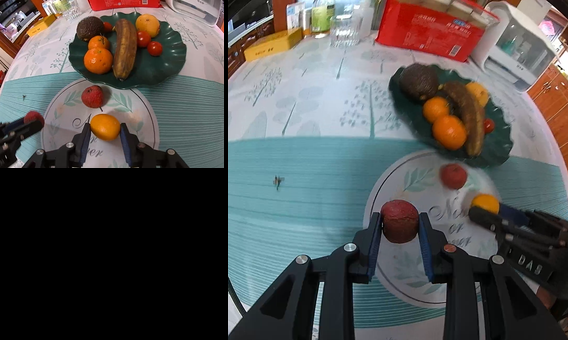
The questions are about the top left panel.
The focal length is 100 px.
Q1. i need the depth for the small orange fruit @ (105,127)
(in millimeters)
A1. 106 mm.

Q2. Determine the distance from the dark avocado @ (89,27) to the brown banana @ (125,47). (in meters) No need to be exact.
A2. 0.09 m.

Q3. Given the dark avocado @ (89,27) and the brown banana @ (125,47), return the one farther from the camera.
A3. The dark avocado.

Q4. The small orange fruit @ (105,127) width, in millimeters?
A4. 36 mm.

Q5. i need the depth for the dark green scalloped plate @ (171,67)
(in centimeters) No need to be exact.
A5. 13 cm.

